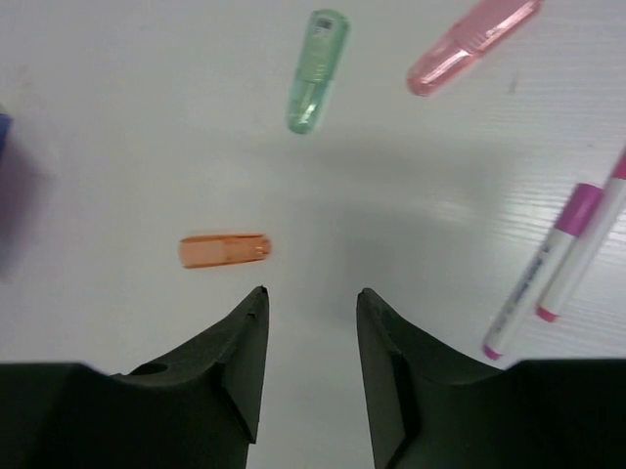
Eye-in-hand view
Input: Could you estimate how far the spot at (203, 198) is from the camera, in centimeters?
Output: The spot at (203, 198) sits about 33.0 cm away.
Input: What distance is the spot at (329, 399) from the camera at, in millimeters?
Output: It's 304 mm away.
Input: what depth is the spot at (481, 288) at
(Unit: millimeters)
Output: It's 254 mm away.
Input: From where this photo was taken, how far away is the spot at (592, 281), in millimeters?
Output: Around 230 mm.
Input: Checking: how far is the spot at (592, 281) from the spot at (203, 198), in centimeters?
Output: Roughly 28.8 cm in a straight line.
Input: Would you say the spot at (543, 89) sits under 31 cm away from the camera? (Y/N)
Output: Y
